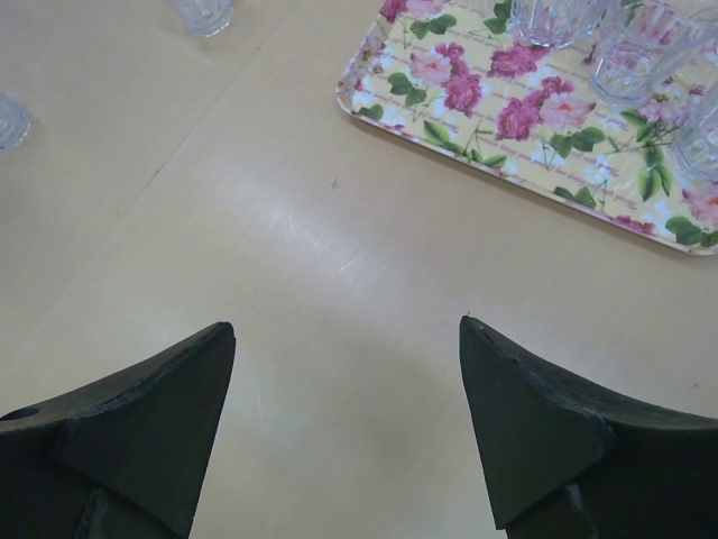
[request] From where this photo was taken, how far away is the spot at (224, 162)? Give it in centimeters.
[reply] roughly 37 cm
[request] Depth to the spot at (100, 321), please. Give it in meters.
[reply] roughly 0.35 m
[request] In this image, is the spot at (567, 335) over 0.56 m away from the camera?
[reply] nope
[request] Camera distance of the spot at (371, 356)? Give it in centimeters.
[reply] roughly 31 cm
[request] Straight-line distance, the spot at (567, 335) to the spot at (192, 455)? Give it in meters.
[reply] roughly 0.26 m
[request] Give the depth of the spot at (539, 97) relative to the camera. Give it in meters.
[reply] roughly 0.33 m
